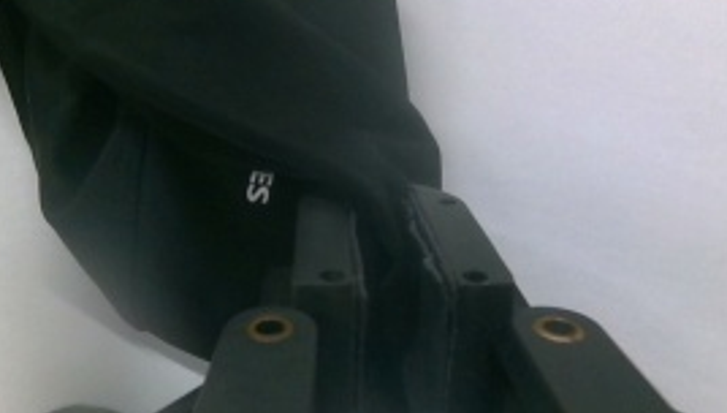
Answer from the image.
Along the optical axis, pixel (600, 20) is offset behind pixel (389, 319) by 0.13 m.
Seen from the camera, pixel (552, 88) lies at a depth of 0.19 m.
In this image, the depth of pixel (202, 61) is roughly 0.12 m.
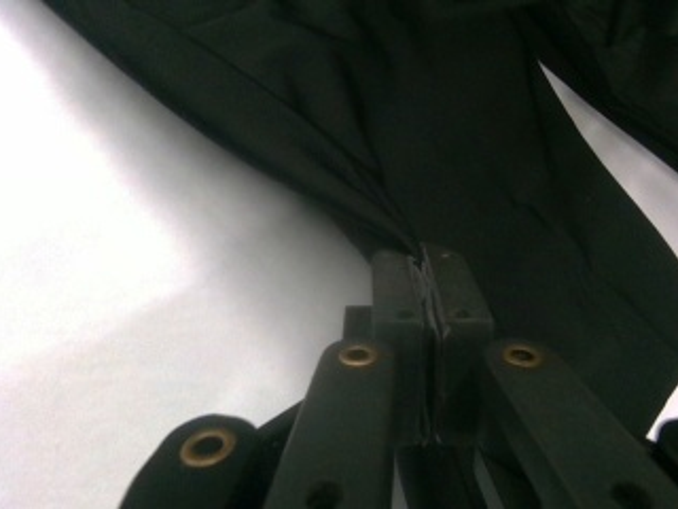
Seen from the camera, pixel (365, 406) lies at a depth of 0.06 m.
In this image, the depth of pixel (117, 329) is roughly 0.13 m.
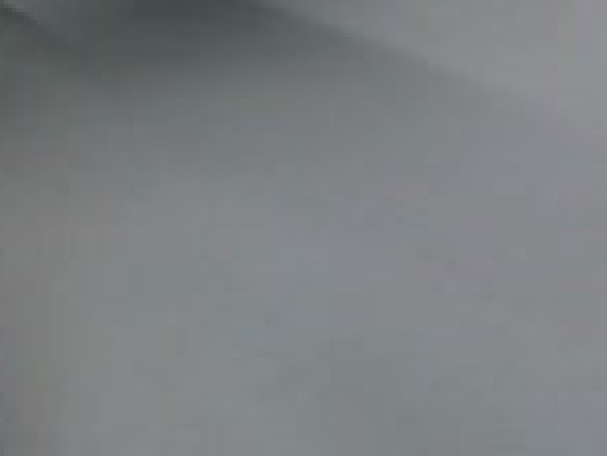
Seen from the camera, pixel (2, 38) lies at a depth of 0.31 m.
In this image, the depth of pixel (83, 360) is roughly 0.19 m.
